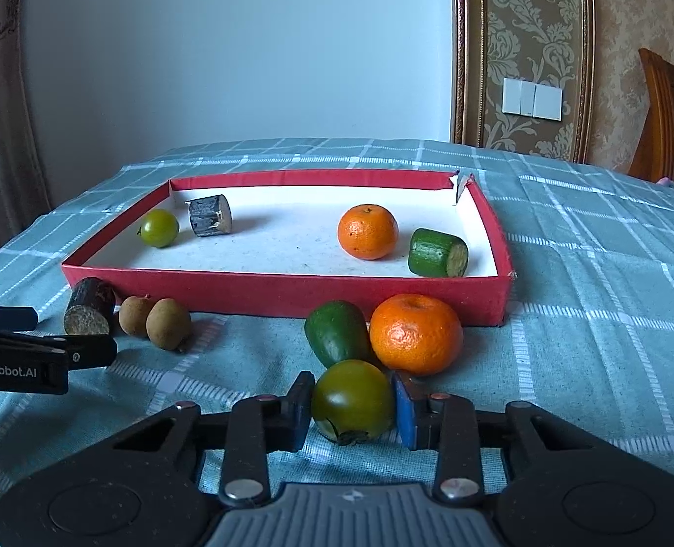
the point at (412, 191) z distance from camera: 344 millimeters
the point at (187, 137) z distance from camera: 864 millimeters
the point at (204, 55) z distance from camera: 757 millimeters
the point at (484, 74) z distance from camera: 707 millimeters
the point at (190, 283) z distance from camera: 204 millimeters
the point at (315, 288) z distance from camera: 195 millimeters
